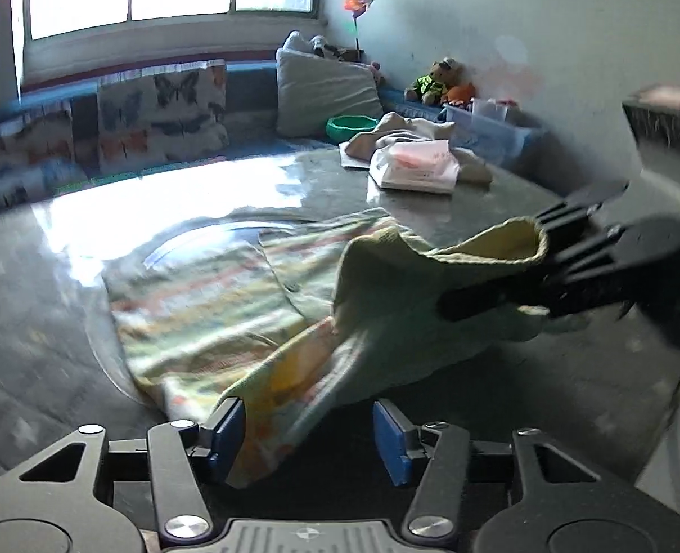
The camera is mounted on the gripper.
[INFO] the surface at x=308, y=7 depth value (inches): 109.6
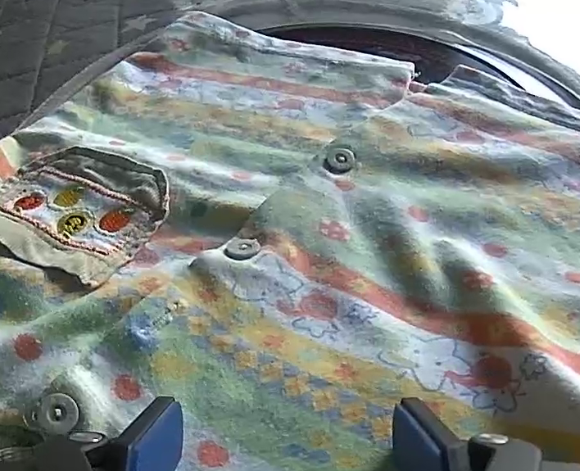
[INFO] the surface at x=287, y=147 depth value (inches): 11.4
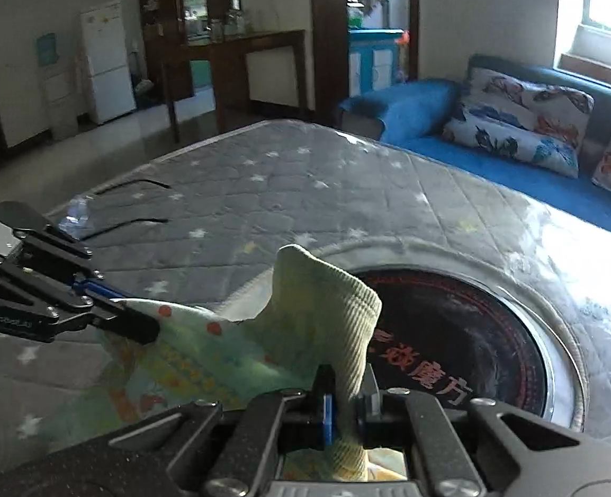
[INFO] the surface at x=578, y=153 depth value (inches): 55.2
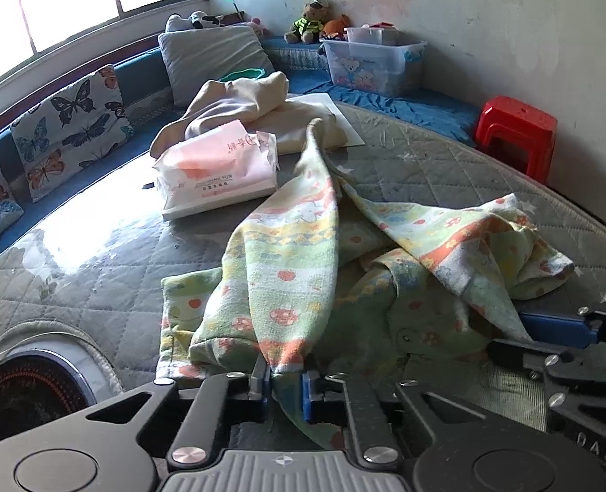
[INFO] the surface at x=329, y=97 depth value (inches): 21.2
